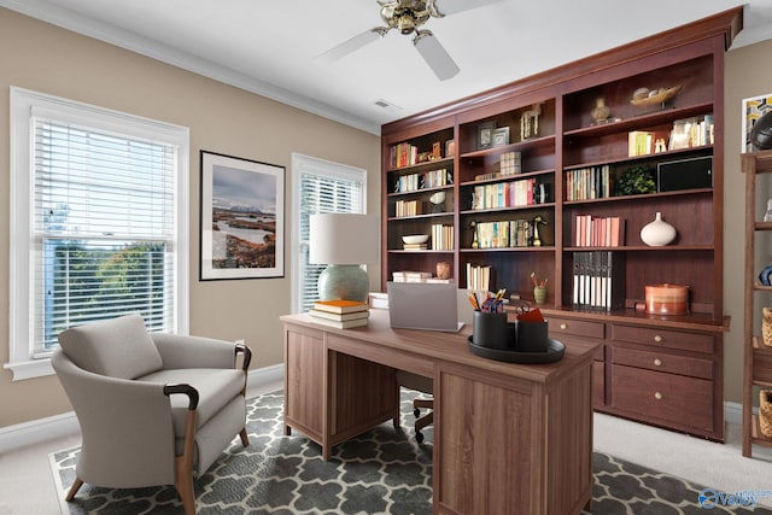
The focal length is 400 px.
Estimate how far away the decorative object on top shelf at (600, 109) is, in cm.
332.0
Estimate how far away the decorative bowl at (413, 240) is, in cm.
454.5
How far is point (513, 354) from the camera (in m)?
1.515
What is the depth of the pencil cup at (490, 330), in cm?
155.0
